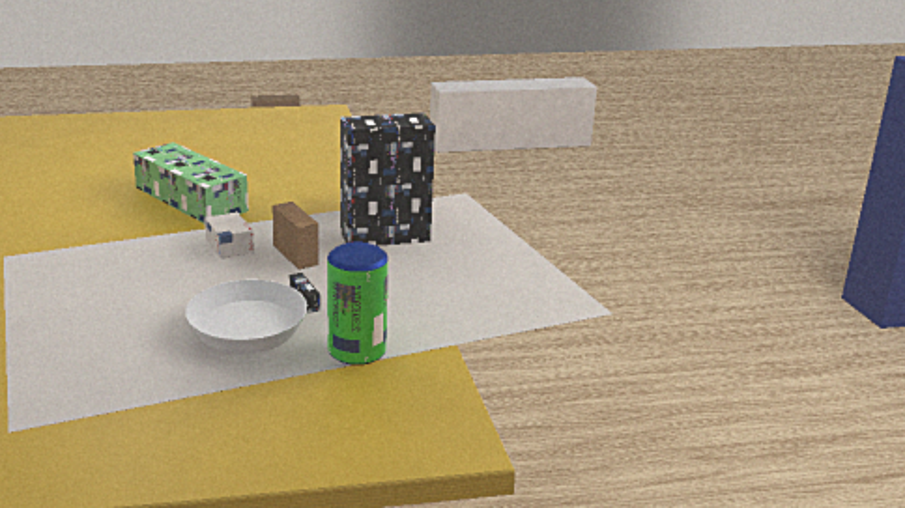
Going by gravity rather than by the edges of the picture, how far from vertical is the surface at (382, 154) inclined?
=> 0°
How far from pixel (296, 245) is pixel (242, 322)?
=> 6.2 in
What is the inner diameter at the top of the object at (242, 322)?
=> 5.4 in
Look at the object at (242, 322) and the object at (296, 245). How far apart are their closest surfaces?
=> 3.3 in
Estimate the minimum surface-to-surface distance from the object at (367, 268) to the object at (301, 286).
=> 2.6 in
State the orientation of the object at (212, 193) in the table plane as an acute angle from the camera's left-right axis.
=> 41°
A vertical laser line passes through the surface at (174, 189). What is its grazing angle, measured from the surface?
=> 0°
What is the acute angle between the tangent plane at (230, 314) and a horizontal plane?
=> 0°
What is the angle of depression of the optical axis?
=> 26°
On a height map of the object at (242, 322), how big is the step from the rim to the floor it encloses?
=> 0.9 in
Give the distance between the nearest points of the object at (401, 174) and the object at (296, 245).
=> 2.3 in
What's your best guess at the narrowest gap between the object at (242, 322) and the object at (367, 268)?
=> 1.4 in
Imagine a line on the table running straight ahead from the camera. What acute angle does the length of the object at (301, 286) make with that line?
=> 31°
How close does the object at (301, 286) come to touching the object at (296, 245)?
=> 2.0 in
